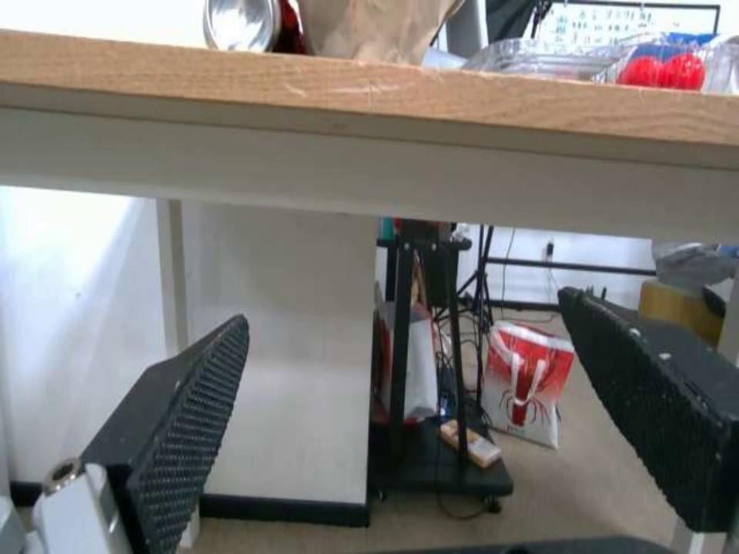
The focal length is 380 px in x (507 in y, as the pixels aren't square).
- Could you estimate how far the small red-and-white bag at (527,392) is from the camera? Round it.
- 1.35 meters
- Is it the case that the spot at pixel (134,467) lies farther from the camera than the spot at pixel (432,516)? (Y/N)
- N
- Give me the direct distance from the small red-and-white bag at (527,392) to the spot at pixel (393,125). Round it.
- 1.29 meters
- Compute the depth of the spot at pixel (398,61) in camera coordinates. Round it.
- 0.25 meters
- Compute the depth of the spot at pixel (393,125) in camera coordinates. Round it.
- 0.25 meters
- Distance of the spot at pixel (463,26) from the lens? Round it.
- 1.32 meters
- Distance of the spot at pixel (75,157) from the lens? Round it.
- 0.29 meters
